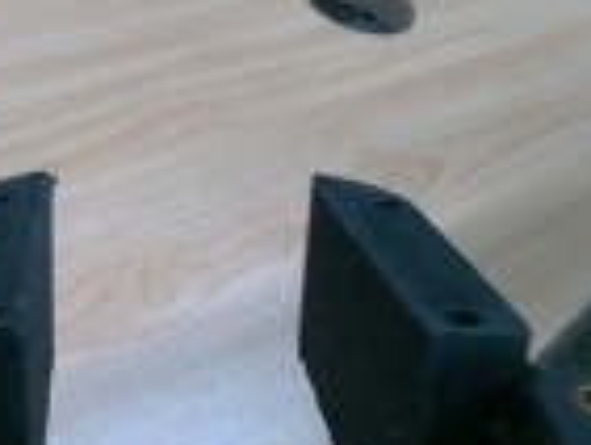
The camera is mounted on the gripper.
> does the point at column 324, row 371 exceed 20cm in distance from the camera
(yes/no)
No
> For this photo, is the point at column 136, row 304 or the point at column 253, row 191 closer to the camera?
The point at column 136, row 304
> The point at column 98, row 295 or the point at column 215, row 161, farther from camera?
The point at column 215, row 161
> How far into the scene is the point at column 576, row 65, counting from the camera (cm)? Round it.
42cm
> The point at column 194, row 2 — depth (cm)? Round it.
37cm
